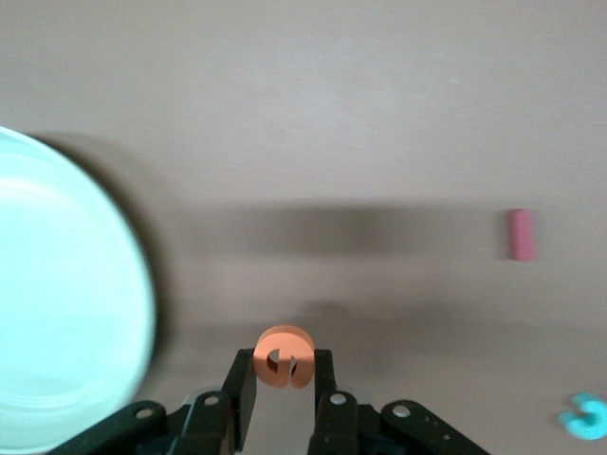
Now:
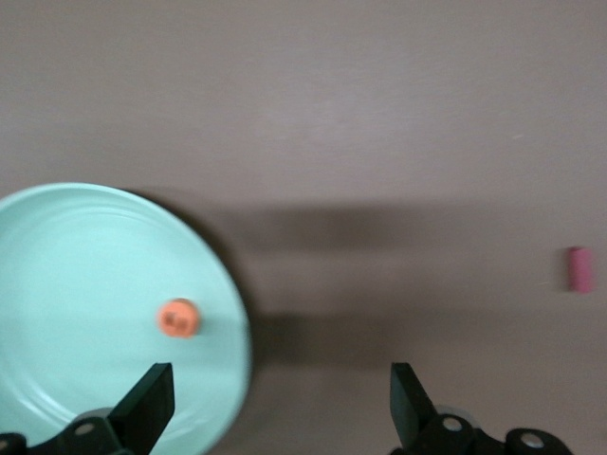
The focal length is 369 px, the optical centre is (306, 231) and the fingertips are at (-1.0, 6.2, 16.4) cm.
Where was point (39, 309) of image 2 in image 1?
out of view
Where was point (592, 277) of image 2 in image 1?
[533, 244]
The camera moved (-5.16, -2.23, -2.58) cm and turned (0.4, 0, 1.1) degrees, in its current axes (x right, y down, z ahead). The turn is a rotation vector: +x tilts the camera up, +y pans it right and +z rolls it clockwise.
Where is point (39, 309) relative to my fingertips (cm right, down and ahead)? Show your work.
Match in image 1: out of view, so can't triangulate
Estimated depth: about 25.2 cm
Right of the camera: about -18.5 cm
Down from the camera: about 5.4 cm
Offset = (right, down, depth) - fingertips = (-18.5, 5.4, 25.2) - (-1.0, 6.2, 16.4) = (-17.5, -0.8, 8.8) cm
Between the fingers? no
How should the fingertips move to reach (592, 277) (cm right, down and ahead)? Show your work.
Match in image 1: (533, 244)
Lens distortion: small
Corrected for the turn = (533, 244) rotated by (-0.4, 0, -1.1) degrees = (533, 242)
Disparity in x = 533 - 592 = -59 px
Pixels from centre = 533 - 306 = 227 px
Depth = (focal length * move right - pixels from centre * move ahead) / disparity = (369 * (-5.16) - 227 * (-2.58)) / (-59) = (-1904.04 - (-585.66)) / (-59) = -1318.38 / (-59) = 22.3 cm
Right of the camera: about 17.5 cm
Down from the camera: about 2.8 cm
Offset = (right, down, depth) - fingertips = (17.5, 2.8, 22.3) - (-1.0, 6.2, 16.4) = (18.5, -3.4, 5.9) cm
Between the fingers? no
